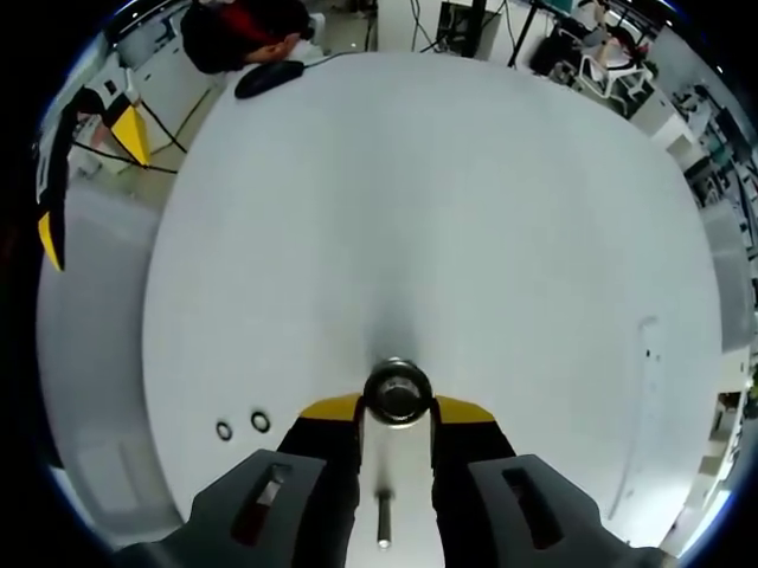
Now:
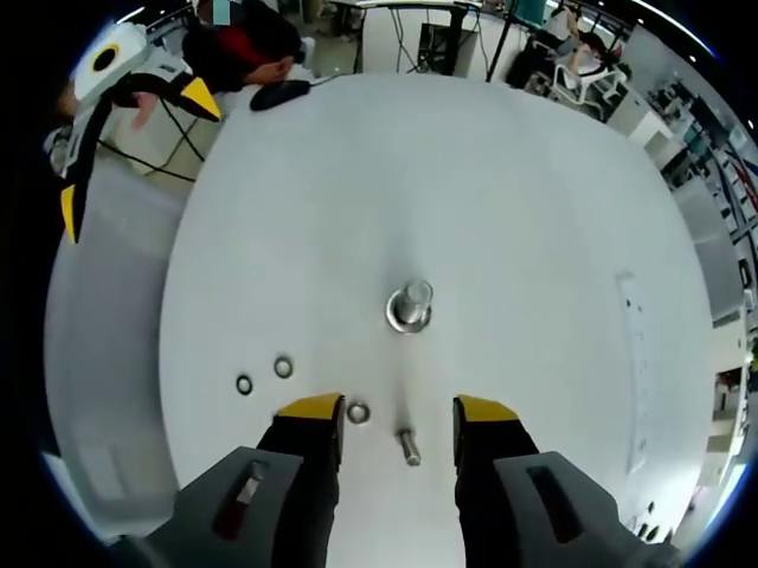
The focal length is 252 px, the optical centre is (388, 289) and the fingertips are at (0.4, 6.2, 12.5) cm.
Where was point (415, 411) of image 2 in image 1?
[397, 475]
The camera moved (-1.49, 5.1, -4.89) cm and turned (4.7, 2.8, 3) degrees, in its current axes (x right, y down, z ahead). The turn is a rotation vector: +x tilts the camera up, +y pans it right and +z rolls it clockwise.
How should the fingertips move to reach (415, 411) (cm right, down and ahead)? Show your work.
Match in image 1: (397, 475)
Lens distortion: too large to triangulate
Estimated depth ≈ 19.0 cm
Right of the camera ≈ 2.2 cm
Down from the camera ≈ 10.1 cm
From the fingertips = (right, down, depth) − fingertips = (2.2, 10.1, 19.0) − (0.4, 6.2, 12.5) = (1.8, 3.9, 6.5) cm
Is that point where the fingertips would close? no
